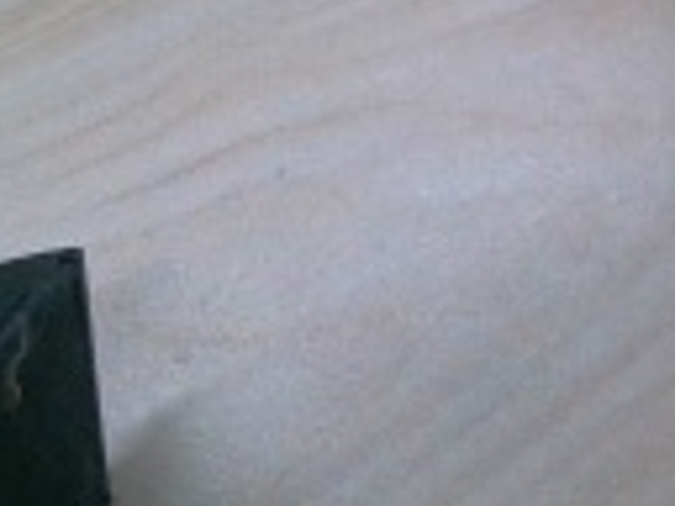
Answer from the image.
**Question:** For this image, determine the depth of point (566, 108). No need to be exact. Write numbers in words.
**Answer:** Twelve centimetres.

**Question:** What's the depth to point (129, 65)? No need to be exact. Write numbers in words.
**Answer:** Thirteen centimetres.

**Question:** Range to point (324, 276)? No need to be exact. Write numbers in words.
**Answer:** Eleven centimetres.

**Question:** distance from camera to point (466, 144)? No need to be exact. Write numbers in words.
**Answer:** Twelve centimetres.

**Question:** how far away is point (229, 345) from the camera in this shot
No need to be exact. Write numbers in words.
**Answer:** Eleven centimetres.

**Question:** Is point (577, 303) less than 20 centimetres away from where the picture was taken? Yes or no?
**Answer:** Yes.

